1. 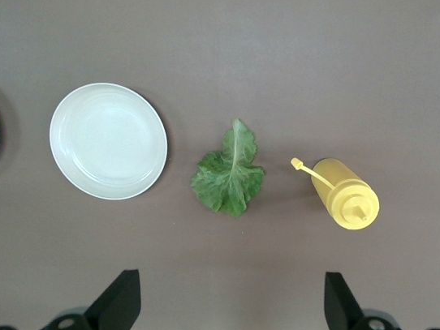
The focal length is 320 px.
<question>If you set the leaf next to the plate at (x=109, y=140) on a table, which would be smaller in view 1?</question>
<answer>the leaf</answer>
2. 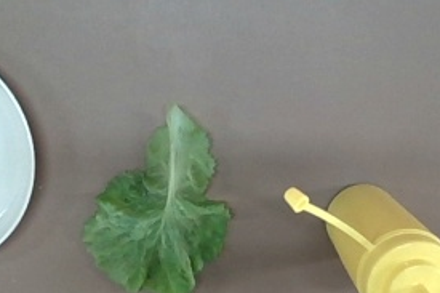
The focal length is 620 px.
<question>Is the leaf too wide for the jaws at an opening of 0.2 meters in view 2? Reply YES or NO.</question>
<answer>NO</answer>
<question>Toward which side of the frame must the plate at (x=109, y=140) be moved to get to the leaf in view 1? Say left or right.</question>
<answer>right</answer>
